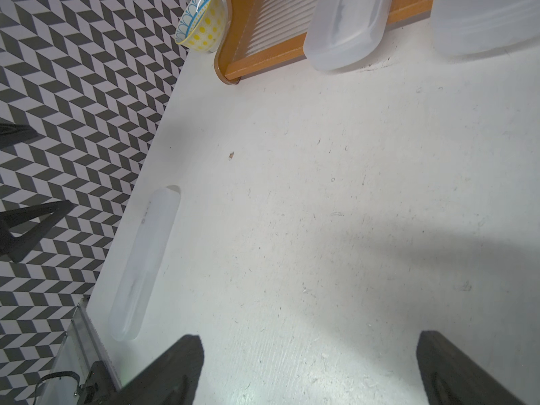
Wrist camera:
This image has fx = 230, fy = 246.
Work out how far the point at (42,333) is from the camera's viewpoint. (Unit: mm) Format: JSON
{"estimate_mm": 510}
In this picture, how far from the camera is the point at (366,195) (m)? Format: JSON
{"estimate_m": 0.174}
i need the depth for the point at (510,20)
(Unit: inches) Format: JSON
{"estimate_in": 4.5}
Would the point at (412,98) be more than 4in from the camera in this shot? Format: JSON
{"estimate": true}
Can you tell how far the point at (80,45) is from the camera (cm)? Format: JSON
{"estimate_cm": 50.1}
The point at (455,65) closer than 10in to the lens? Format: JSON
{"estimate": true}
